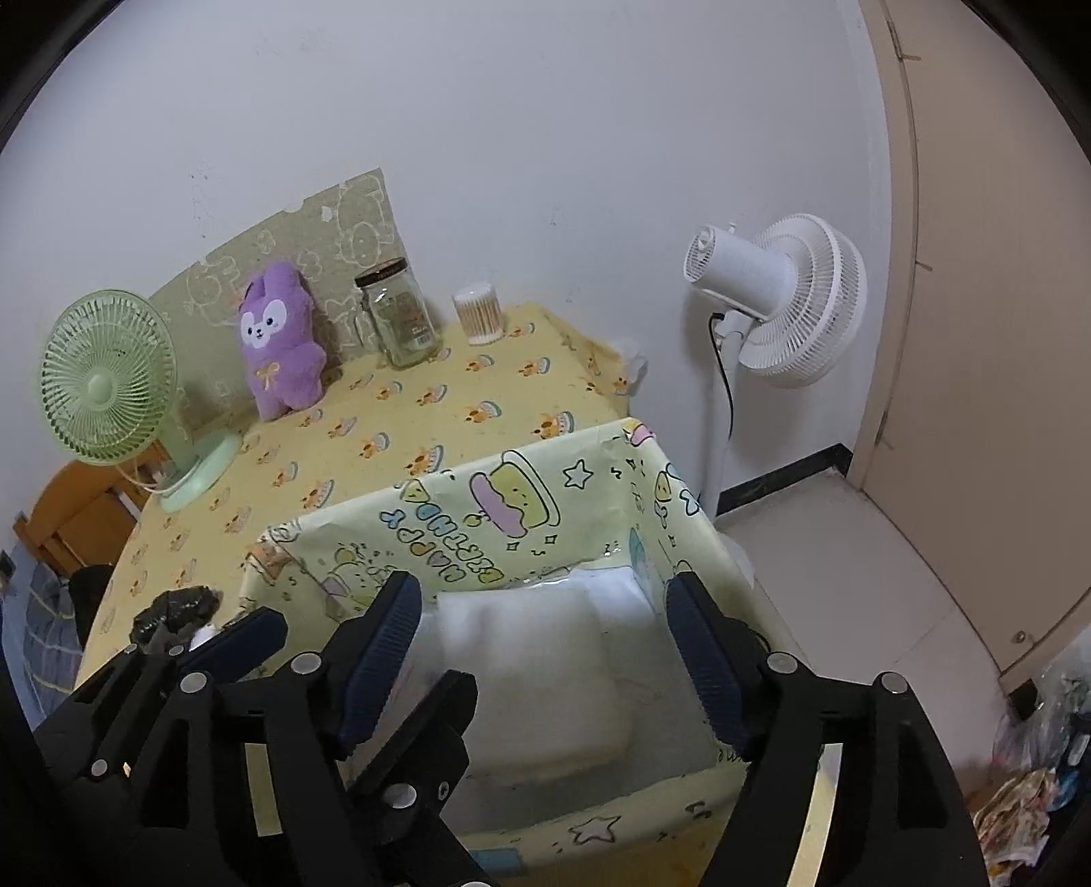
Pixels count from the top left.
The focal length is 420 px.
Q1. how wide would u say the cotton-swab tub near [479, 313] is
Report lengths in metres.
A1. 0.057 metres.

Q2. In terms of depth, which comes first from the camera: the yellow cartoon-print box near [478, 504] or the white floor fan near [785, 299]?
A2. The yellow cartoon-print box.

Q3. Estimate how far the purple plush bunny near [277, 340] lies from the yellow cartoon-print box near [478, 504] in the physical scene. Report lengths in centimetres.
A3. 48.1 centimetres.

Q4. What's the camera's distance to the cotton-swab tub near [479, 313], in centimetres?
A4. 50.9 centimetres.

